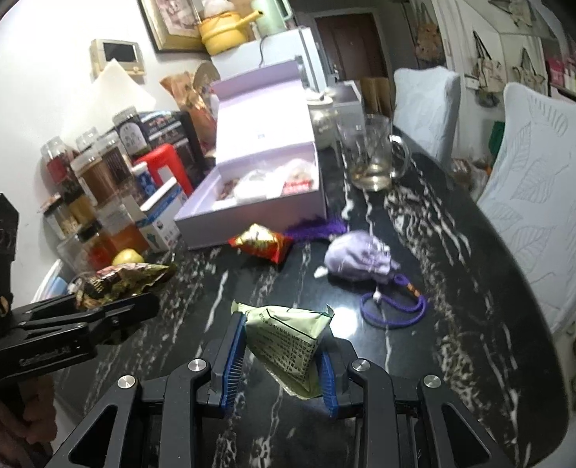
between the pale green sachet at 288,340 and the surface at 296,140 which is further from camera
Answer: The surface at 296,140
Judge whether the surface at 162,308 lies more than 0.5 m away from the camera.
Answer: No
